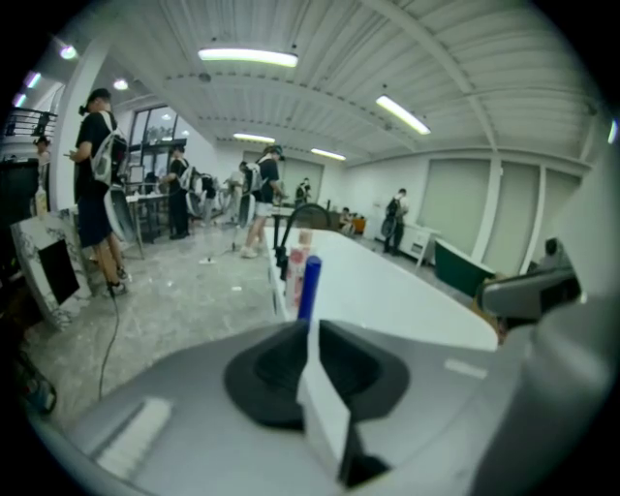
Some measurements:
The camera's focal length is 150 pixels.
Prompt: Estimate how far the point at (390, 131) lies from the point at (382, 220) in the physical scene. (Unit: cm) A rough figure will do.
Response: 247 cm

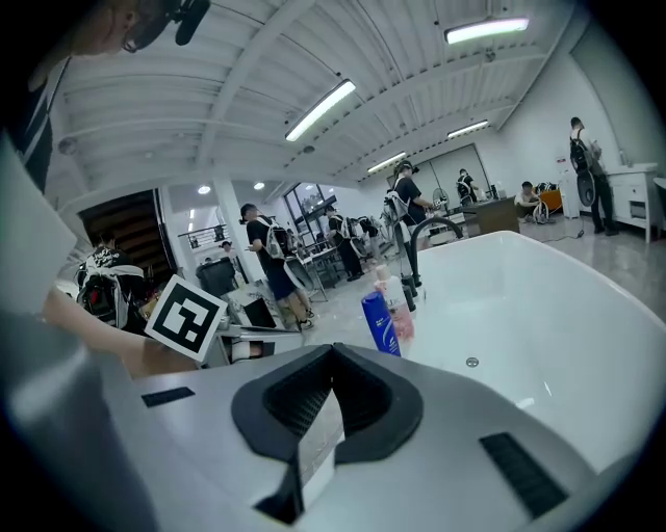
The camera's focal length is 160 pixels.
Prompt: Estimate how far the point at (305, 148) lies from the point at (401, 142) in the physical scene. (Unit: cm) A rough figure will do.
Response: 293 cm

